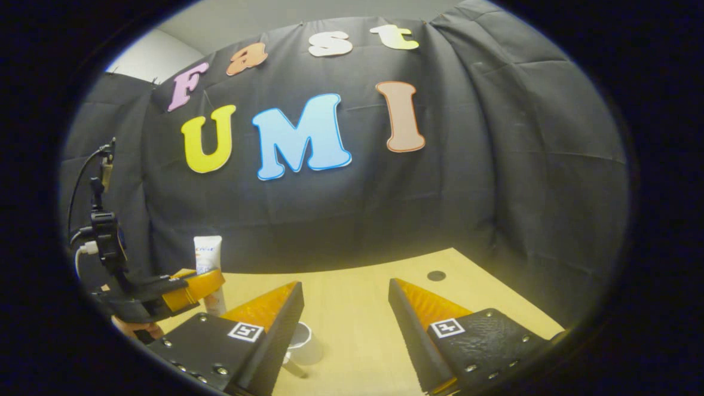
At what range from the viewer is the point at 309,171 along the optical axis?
0.859 meters

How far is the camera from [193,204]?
2.721 ft

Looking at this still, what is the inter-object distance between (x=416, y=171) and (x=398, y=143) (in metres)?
0.160

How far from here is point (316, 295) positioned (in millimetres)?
572

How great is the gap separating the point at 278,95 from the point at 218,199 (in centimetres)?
68.7

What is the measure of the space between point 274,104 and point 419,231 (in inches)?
39.70

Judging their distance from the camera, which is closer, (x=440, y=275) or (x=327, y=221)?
(x=440, y=275)

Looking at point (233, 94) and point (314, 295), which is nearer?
point (314, 295)

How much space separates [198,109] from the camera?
807 mm

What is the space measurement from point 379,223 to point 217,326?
846mm

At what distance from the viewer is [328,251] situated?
88.9cm

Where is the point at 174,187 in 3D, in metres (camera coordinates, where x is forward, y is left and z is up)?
(0.794, 1.019, 0.099)

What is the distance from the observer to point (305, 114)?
0.839m

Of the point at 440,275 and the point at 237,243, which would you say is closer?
the point at 440,275

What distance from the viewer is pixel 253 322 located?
75mm

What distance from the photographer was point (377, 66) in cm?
79.6

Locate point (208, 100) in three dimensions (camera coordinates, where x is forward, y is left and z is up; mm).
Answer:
(837, 863, 723)

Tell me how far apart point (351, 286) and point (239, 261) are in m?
0.638

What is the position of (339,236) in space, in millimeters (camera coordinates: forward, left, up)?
(881, 57, -198)

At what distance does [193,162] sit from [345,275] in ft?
3.398

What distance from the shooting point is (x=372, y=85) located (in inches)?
31.92
